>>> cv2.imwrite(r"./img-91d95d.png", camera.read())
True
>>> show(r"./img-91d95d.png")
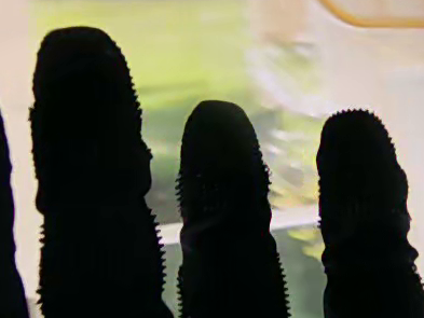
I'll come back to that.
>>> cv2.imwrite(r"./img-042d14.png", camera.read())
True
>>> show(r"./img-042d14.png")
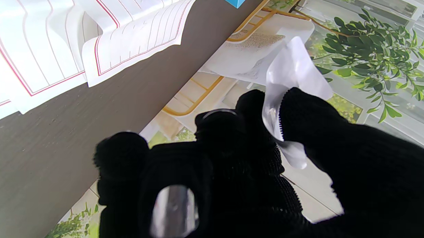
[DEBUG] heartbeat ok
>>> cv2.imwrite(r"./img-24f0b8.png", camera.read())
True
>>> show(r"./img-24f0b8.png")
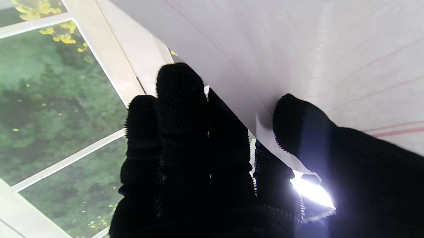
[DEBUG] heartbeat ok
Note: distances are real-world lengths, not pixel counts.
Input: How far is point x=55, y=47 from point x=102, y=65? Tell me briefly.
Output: Best guess: 7 centimeters.
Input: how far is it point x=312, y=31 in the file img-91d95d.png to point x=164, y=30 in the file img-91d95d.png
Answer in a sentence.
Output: The distance is about 12 centimeters.
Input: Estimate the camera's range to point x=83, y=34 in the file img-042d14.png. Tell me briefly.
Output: 20 centimeters.
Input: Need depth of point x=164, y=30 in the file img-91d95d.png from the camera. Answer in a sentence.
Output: That's 44 centimeters.
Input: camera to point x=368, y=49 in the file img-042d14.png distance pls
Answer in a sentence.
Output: It's roughly 51 centimeters from the lens.
